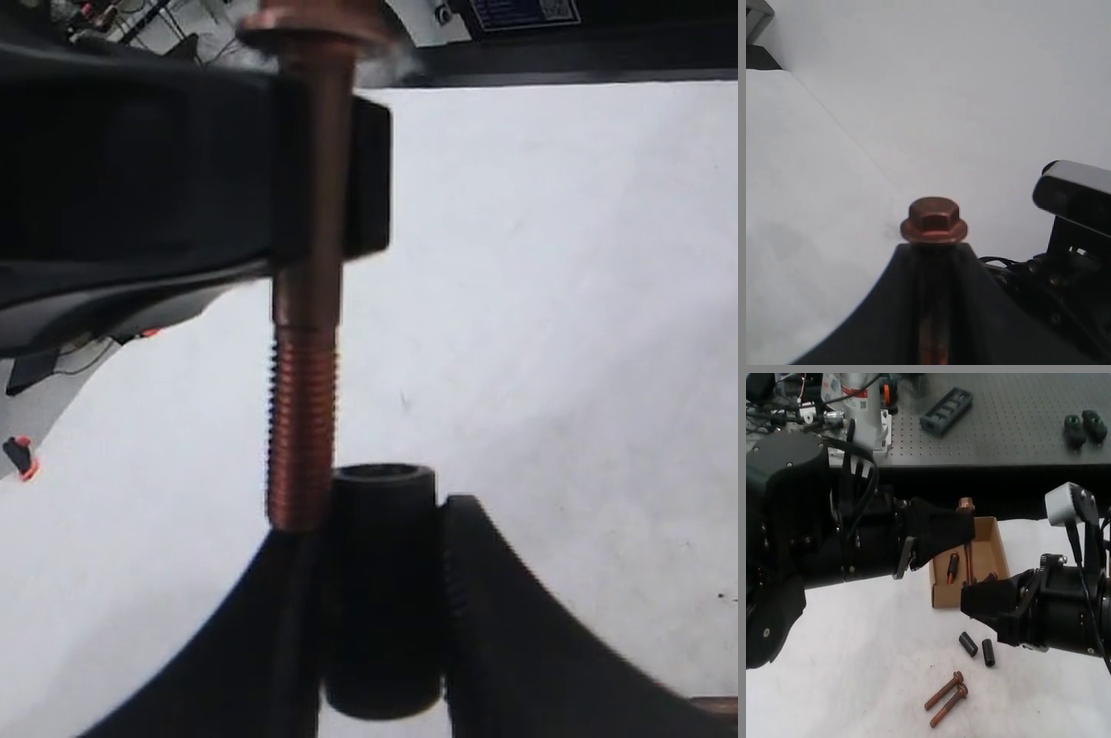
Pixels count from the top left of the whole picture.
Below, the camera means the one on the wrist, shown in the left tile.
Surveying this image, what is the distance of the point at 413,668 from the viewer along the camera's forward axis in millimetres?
107

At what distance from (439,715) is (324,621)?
0.241m

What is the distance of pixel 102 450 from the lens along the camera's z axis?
0.580 meters

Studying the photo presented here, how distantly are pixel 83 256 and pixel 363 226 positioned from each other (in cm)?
3.9

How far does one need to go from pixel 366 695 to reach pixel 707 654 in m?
0.224

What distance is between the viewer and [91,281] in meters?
0.106

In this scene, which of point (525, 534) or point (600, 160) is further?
point (600, 160)

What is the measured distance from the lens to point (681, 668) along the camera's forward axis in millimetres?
285

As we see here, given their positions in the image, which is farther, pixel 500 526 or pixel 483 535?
pixel 500 526

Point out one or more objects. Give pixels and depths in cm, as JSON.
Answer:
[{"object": "sleeve", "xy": [383, 617], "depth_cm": 10.6}, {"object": "bolt", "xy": [304, 400], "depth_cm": 10.1}]

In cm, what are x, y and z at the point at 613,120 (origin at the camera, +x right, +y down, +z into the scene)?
(16.2, -16.4, 49.4)

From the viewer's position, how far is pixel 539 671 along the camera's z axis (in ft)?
0.245

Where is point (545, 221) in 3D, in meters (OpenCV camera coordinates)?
(0.110, -0.092, 0.470)

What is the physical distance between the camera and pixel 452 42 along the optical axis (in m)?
0.711

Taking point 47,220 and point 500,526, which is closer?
point 47,220

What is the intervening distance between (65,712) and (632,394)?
0.354 meters

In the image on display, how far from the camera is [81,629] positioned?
0.471m

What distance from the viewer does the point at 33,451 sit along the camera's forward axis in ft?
2.071
